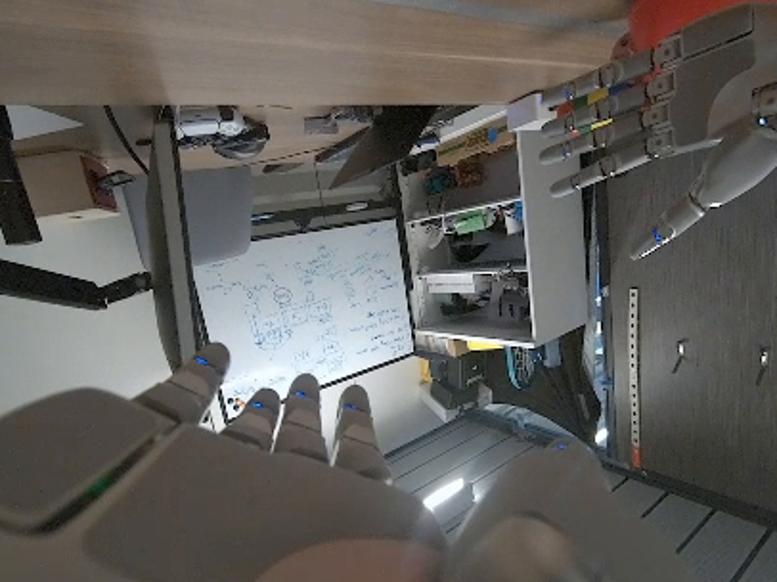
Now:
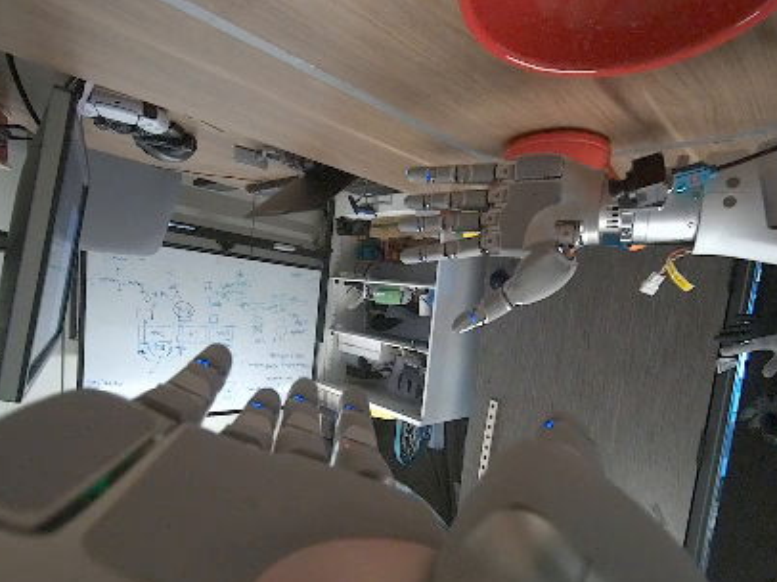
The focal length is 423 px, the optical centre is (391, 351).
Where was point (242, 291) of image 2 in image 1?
[328, 263]
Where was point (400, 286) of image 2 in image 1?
[481, 209]
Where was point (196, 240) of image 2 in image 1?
[277, 226]
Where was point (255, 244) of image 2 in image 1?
[329, 212]
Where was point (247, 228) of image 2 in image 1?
[318, 199]
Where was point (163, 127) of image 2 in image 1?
[240, 125]
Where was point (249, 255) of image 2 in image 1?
[325, 225]
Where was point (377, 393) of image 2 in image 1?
[478, 325]
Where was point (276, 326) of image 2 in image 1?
[366, 287]
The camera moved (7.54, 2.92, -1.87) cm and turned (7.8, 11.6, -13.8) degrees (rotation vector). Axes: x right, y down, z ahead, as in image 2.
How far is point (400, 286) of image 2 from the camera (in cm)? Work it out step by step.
In image 1: (481, 209)
Lens distortion: small, but non-square pixels can throw off triangulation
Estimated depth ≈ 231.0 cm
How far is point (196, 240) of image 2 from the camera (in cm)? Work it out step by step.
In image 1: (277, 226)
Lens distortion: small, but non-square pixels can throw off triangulation
Estimated depth ≈ 206.9 cm
